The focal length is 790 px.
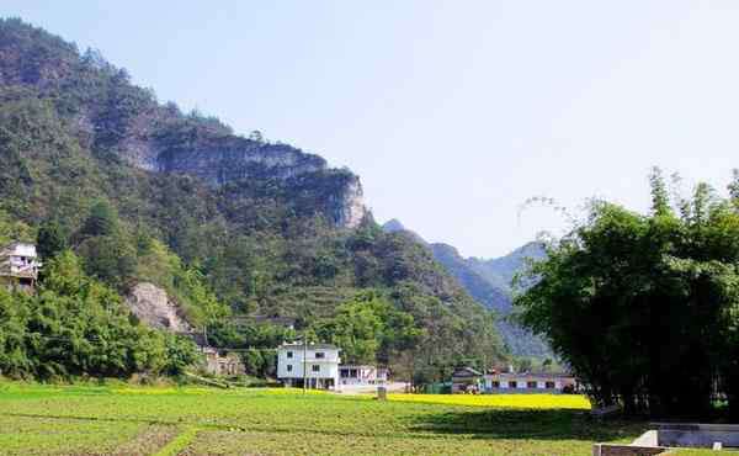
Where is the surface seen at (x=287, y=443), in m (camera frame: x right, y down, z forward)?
(-1.90, 4.99, 18.30)

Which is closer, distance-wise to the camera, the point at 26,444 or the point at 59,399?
the point at 26,444

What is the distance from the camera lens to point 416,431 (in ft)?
70.4

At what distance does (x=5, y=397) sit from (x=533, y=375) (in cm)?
4711

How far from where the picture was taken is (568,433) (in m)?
20.7

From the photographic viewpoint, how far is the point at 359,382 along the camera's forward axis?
77250mm

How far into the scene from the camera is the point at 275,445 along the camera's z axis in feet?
58.4

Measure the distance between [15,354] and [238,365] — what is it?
29.5m

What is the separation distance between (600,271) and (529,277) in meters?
5.06

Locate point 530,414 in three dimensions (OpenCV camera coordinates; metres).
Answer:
(5.79, 6.73, 28.41)

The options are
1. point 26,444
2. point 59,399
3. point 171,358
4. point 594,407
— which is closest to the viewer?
point 26,444

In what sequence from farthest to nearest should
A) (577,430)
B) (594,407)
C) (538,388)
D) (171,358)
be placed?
(538,388) → (171,358) → (594,407) → (577,430)

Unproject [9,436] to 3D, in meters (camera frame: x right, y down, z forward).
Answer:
(-8.71, 5.05, 19.05)

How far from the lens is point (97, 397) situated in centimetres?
3806

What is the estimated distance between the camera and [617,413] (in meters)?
25.5

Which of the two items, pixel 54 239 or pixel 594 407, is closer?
pixel 594 407

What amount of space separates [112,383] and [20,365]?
618 cm

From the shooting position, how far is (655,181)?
25.8 metres

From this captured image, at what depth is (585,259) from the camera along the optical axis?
25.0 m

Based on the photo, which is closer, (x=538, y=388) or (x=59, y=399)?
(x=59, y=399)

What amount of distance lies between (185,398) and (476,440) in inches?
933

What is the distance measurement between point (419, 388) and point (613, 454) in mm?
60068

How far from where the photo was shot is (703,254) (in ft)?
77.3
